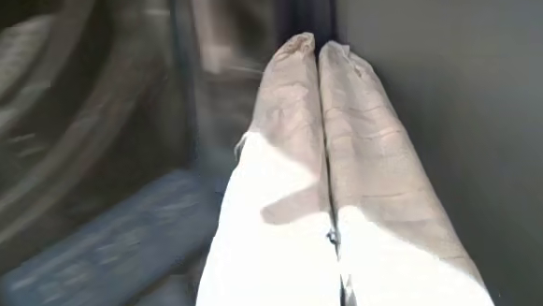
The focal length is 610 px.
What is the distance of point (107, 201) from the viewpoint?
1.826 feet

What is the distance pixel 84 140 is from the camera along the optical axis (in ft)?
1.700

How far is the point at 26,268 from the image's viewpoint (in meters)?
0.519

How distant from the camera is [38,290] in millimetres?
531

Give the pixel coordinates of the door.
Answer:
[503,39]

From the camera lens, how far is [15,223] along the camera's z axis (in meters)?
0.507

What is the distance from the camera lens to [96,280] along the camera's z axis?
1.873ft
